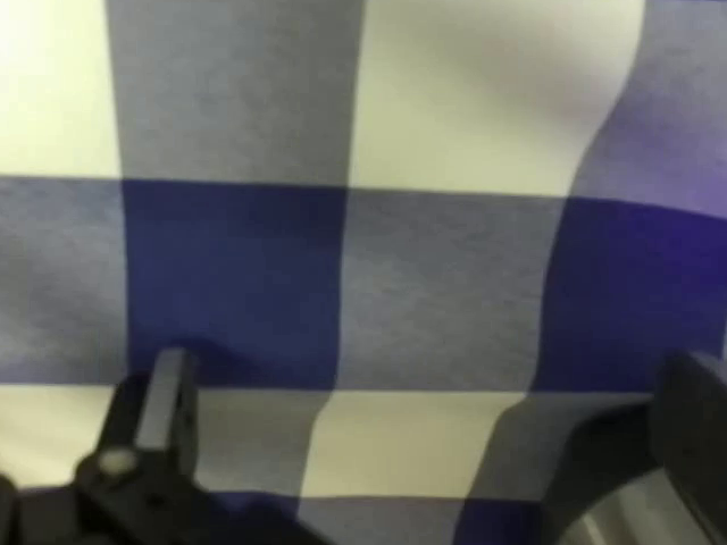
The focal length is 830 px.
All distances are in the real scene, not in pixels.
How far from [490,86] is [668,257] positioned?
52 millimetres

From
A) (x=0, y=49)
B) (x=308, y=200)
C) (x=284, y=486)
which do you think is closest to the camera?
(x=0, y=49)

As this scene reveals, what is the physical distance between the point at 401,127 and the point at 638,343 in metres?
0.07

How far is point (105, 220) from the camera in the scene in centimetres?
14.3

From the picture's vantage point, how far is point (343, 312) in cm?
16.1

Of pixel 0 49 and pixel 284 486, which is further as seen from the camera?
pixel 284 486

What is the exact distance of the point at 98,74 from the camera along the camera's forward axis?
12.8 cm

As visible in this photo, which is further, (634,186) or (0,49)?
(634,186)

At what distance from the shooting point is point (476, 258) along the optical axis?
15.8cm

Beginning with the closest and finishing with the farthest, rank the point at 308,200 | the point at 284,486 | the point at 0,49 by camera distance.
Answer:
the point at 0,49 → the point at 308,200 → the point at 284,486

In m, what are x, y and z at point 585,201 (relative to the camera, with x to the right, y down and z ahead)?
(0.039, -0.013, 0.154)

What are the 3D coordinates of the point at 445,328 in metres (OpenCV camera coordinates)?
(0.016, 0.011, 0.167)

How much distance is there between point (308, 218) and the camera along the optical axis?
14.8 centimetres

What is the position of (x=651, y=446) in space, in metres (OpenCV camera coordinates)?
(0.055, 0.034, 0.169)

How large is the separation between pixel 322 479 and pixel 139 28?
0.11 metres

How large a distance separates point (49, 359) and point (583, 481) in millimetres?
111

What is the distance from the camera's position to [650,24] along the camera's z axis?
136 mm

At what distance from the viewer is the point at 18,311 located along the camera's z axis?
151mm

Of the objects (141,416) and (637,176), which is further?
(637,176)

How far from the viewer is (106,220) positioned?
0.14 metres

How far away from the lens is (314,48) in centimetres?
13.1

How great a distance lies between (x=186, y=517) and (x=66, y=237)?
64 millimetres

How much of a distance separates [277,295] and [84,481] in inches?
2.28
